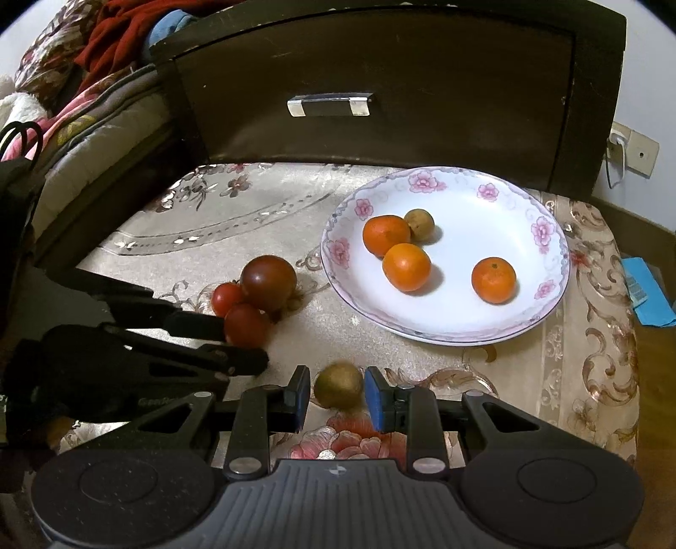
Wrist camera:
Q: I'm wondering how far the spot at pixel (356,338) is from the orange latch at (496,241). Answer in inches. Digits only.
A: no orange latch in this image
Q: Where in the image do you see a flowered white plate, and how far from the camera (in inches)?
A: (545,296), 6.5 in
Q: How far is the spot at pixel (244,409) away from the spot at pixel (94,432)? Answer in inches. Digits only.
A: 9.0
Q: small brown fruit visible?
A: yes
